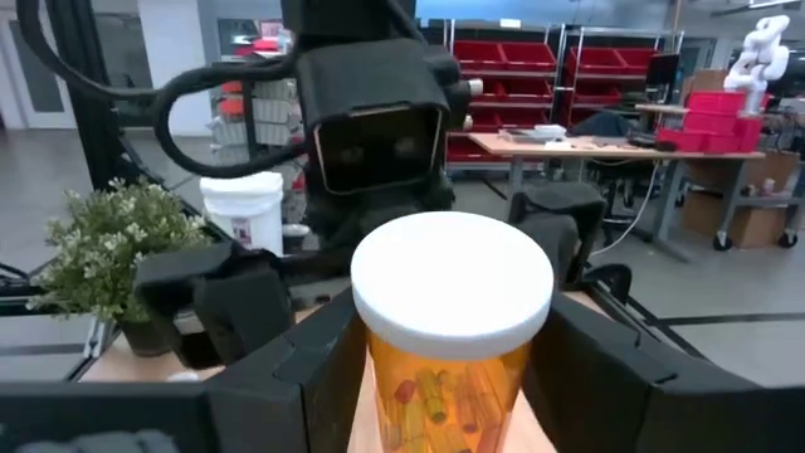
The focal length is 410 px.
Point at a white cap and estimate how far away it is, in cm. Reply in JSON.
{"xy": [454, 272], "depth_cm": 9.1}
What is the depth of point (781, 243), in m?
3.041
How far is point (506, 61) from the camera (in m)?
3.965
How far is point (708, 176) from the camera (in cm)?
295.6
